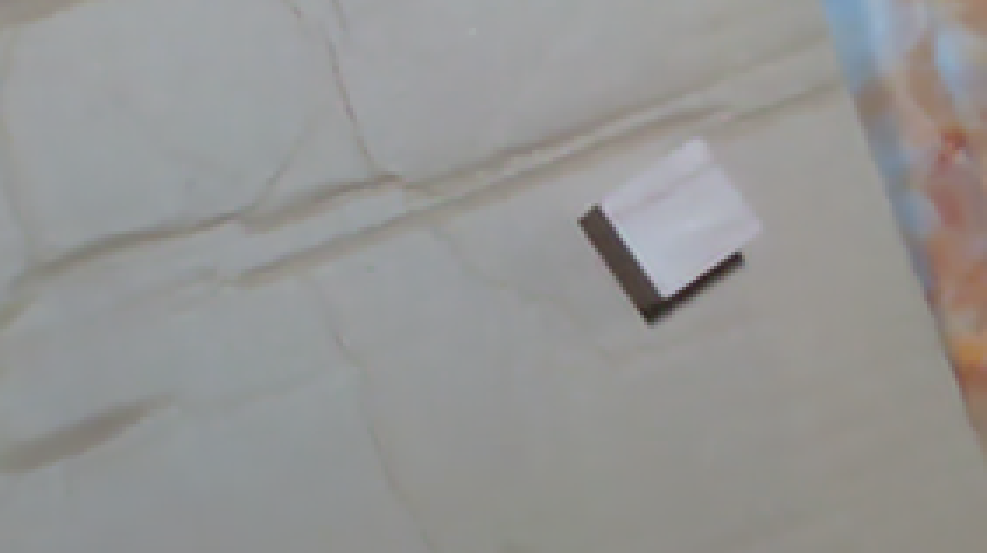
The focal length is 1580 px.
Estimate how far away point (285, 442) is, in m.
0.42
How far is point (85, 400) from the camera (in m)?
0.42
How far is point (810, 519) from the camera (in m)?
0.42
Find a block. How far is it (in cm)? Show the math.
Location: (673, 225)
Edges: (638, 178), (709, 278)
Size in pixels = √((709 - 638)² + (278 - 178)²) = 123 px
Actual size ≈ 3.0 cm
Depth = focal length · actual size / size in pixels = 1580 · 3.0 / 123 = 38.5 cm
